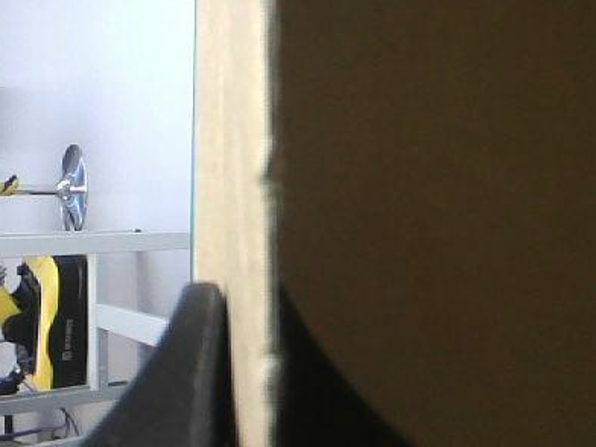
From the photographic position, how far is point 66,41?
10.843 feet

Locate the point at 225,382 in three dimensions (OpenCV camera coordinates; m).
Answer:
(-0.009, 0.020, 0.097)

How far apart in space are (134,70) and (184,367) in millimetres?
2785

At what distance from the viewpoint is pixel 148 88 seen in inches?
104.66

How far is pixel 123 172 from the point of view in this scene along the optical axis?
282.8 centimetres

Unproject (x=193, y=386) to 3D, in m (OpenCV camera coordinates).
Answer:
(-0.012, 0.018, 0.087)

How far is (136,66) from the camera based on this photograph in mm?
2733

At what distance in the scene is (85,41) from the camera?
311.1 cm

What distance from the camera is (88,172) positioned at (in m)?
3.11

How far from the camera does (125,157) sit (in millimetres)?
2827

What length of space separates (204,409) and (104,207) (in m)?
3.00

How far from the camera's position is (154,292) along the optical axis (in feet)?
8.82

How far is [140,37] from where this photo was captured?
270.8 centimetres

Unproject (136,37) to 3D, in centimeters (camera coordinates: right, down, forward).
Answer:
(-60.5, -69.8, 273.0)
